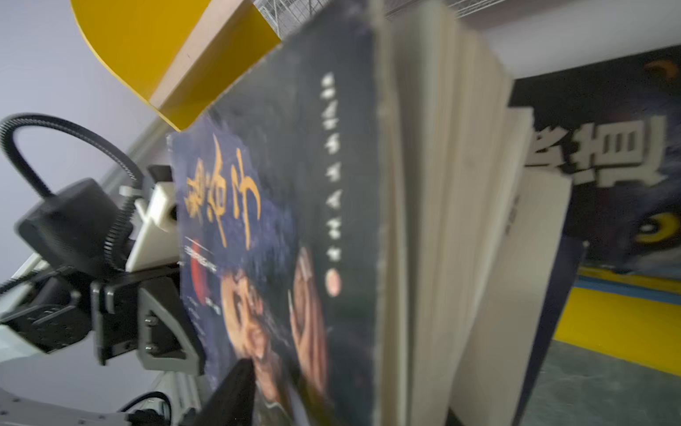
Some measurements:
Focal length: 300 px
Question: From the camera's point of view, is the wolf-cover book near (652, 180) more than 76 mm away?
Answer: yes

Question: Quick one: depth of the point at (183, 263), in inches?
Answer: Somewhere near 7.8 in.

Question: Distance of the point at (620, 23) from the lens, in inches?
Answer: The depth is 13.8 in.

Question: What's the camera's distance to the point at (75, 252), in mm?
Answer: Its depth is about 242 mm.

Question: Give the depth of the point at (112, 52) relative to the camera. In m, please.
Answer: The point at (112, 52) sits about 0.292 m away.

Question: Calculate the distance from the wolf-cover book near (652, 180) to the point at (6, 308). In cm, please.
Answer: I'd say 51.5 cm.

